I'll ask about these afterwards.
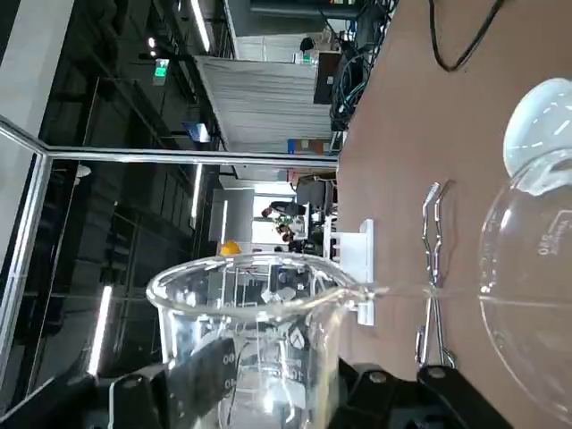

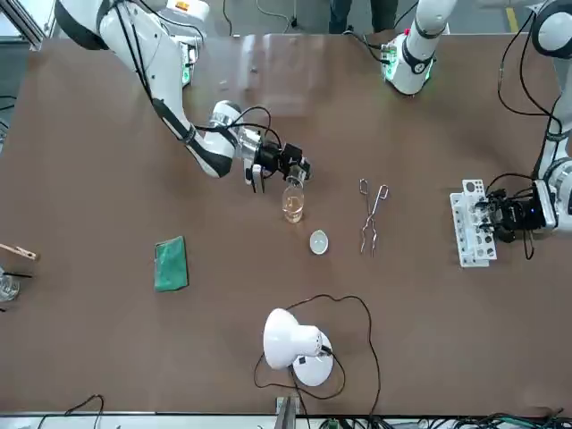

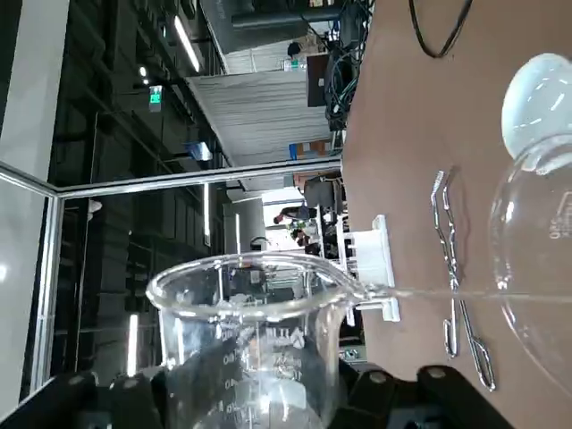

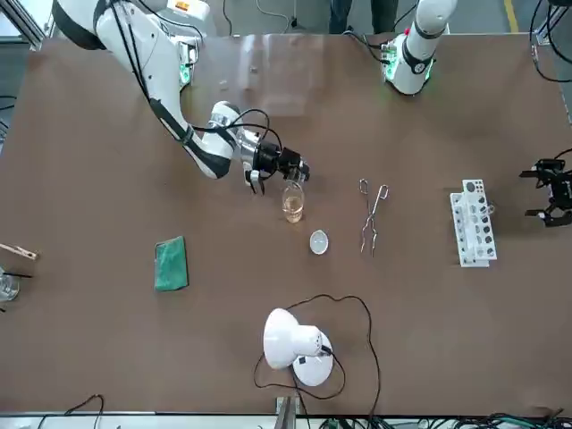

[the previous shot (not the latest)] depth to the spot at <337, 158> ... 52 inches
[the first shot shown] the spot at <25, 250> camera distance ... 49 inches
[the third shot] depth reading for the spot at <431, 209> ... 18 inches
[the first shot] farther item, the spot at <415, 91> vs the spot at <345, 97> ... The spot at <345, 97>
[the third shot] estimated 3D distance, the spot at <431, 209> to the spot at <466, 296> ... 5 inches
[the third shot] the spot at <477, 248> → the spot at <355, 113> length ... 26 inches
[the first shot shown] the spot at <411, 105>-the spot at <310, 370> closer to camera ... The spot at <310, 370>
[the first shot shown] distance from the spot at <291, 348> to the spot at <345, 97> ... 38 inches
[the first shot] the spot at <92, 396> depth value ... 4 inches
